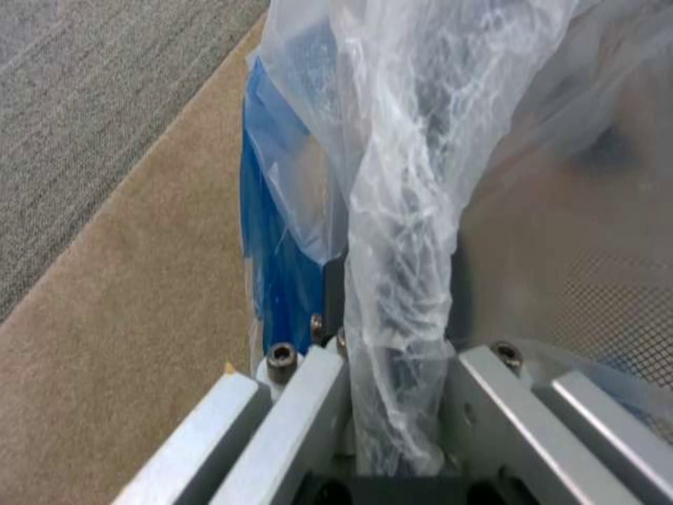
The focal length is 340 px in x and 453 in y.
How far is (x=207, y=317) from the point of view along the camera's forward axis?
400 mm

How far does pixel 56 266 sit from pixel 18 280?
41 mm

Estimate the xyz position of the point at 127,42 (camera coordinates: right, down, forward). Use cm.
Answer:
(-33.7, -26.3, 55.3)

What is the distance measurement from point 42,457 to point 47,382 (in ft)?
0.186

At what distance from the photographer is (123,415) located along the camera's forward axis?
353 millimetres

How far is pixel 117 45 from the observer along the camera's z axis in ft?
1.798

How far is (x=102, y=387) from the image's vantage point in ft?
1.185

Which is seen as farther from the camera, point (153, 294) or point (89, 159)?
point (89, 159)

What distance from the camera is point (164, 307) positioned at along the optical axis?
399 millimetres

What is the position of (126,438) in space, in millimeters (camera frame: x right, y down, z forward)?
(-212, 140, 346)

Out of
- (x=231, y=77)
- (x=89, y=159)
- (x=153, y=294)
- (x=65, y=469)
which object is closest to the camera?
(x=65, y=469)

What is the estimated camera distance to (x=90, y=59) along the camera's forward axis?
0.533 metres

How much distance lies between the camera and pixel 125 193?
0.447 metres

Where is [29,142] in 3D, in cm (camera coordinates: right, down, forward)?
(-42.0, -11.9, 46.6)

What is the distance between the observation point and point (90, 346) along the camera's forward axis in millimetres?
375

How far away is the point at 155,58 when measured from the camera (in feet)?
1.792

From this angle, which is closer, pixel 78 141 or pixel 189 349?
pixel 189 349

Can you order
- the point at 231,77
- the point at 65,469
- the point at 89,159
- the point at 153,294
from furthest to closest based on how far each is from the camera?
the point at 231,77 → the point at 89,159 → the point at 153,294 → the point at 65,469

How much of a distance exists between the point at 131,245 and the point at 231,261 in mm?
125

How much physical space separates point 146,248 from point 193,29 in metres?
0.324

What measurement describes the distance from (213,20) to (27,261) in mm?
397

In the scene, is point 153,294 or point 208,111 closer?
point 153,294

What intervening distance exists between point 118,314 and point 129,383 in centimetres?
6.4
